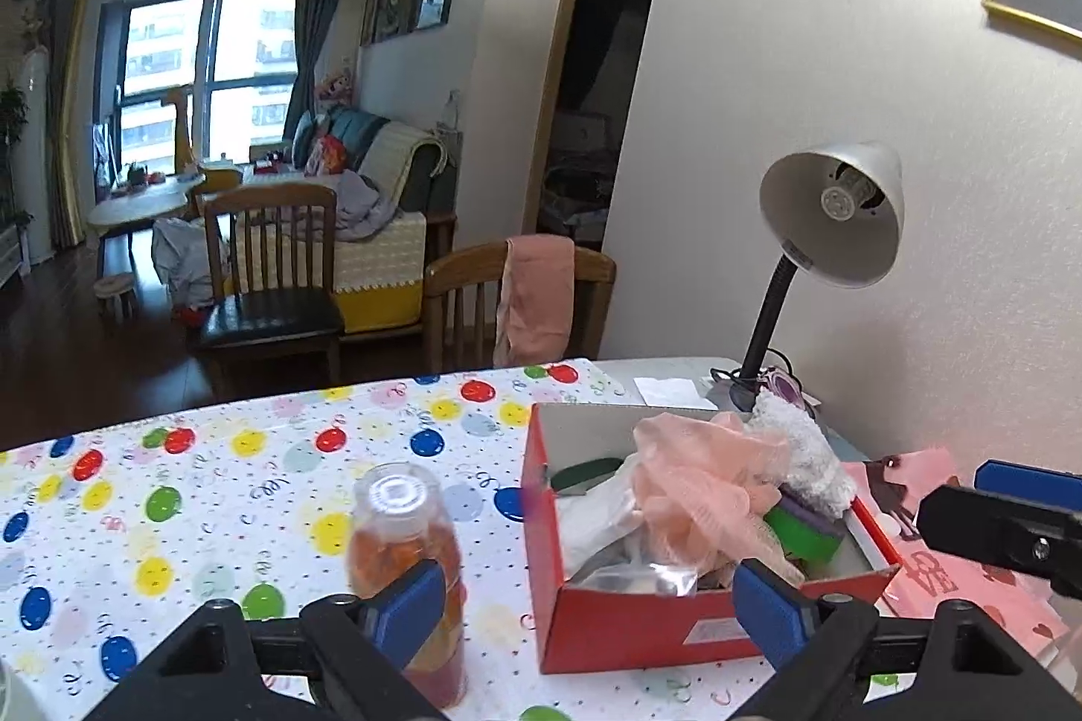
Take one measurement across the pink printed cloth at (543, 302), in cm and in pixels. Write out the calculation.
Physical size ≈ 15.9 cm
Opposite edges: (500, 299), (573, 305)
Apparent size = √((573 − 500)² + (305 − 299)²) = 73 px
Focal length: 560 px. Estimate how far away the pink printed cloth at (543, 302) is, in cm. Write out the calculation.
Distance = focal length × physical size / apparent size = 560 × 15.9 / 73 = 122.0 cm
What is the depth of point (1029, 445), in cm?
54.9
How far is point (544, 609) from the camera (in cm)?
37.9
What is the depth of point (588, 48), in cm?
370.7
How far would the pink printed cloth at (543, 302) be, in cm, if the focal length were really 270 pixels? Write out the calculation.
Distance = focal length × physical size / apparent size = 270 × 15.9 / 73 = 58.8 cm
